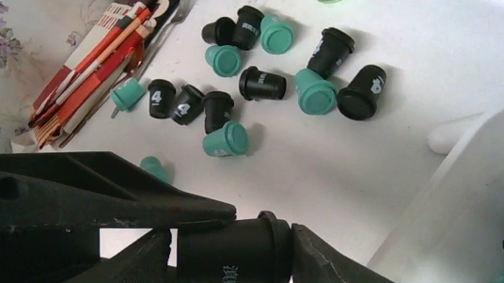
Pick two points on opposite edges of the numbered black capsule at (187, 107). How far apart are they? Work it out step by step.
True span ≈ 4.6 cm
Endpoints: (178, 123), (198, 89)
Span in pixels = √((198 - 178)² + (123 - 89)²) = 39 px
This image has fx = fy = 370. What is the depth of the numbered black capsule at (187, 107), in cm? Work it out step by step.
Depth = focal length × true span / span in pixels = 370 × 4.6 / 39 = 43.6 cm
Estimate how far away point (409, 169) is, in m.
0.299
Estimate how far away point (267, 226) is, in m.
0.149
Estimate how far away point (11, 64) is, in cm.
63.7
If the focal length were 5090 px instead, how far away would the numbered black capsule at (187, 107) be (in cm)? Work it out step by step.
Depth = focal length × true span / span in pixels = 5090 × 4.6 / 39 = 600.4 cm
